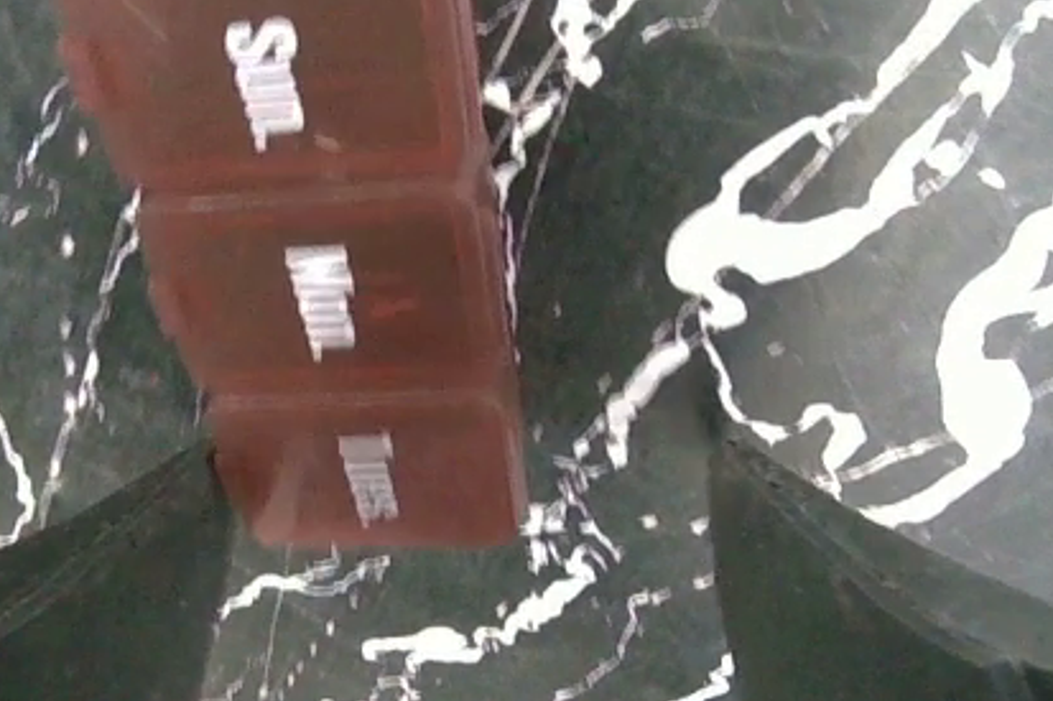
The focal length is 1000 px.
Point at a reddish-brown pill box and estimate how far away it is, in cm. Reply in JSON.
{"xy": [268, 34], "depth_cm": 9.4}
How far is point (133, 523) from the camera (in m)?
0.108
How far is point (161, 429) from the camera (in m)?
0.161
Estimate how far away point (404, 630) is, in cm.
18.9
